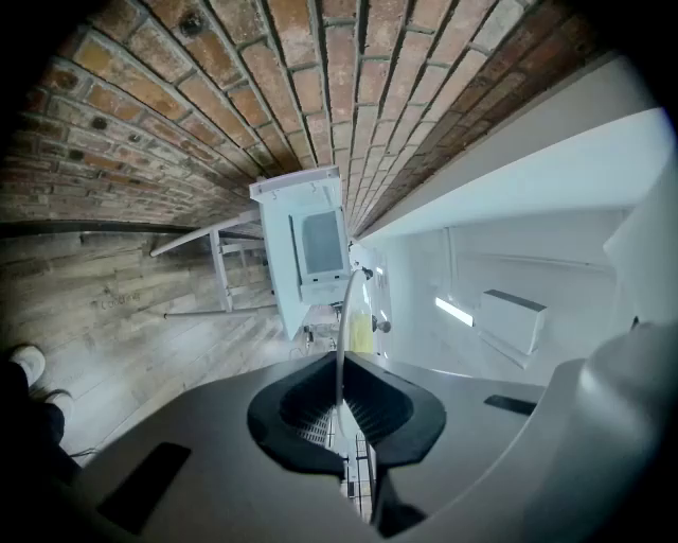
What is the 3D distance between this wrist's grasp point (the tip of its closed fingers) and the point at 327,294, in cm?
63.0

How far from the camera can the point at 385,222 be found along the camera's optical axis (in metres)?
1.513

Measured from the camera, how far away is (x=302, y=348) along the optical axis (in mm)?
2711

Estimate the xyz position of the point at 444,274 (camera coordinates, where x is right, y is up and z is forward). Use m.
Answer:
(2.095, -0.036, 2.844)

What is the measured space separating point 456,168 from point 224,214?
1.140 meters

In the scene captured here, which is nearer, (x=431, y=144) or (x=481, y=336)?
(x=431, y=144)

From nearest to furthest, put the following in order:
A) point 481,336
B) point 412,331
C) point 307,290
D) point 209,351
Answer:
1. point 307,290
2. point 209,351
3. point 481,336
4. point 412,331

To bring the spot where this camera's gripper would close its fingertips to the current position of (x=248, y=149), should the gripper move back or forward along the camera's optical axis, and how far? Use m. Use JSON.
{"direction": "forward", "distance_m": 0.226}

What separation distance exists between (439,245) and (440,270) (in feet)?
1.734

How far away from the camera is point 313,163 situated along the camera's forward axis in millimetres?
496

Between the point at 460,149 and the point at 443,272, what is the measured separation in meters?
3.013

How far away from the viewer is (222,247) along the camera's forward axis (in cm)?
54.9

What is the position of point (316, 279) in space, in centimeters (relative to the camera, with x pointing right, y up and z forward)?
(-10.9, -3.4, 76.1)

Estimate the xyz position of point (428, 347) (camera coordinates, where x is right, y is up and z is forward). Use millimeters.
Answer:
(2349, -1968, 3654)

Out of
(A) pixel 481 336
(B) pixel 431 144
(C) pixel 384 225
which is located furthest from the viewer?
(A) pixel 481 336

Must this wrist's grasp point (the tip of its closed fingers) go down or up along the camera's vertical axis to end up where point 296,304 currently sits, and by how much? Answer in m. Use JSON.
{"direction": "down", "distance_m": 0.089}

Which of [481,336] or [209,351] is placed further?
[481,336]

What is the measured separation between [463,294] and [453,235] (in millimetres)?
1031

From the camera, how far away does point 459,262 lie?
7.973ft

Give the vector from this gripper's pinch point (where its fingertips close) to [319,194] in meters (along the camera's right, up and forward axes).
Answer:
(-0.072, 0.311, 0.386)

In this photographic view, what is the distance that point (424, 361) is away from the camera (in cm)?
368.7

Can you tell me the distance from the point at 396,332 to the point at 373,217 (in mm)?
3393

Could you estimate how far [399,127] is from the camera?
341mm

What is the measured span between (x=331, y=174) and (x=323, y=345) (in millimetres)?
3652

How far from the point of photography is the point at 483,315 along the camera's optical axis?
1763 millimetres

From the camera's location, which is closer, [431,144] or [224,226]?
[431,144]

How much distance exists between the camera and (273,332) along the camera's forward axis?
1.802m
